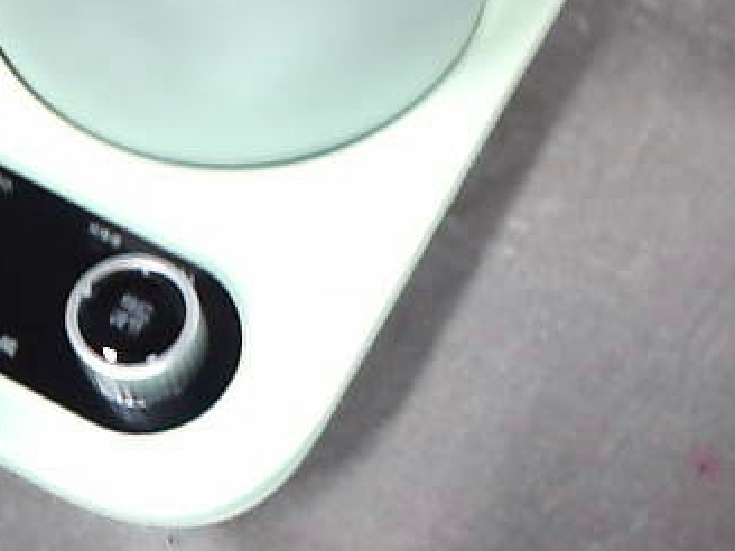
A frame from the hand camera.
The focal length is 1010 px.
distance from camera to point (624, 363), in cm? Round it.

33

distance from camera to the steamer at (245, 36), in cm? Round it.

23

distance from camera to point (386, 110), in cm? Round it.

29

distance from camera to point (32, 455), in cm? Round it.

25

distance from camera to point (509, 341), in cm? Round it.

33

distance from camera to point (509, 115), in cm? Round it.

36

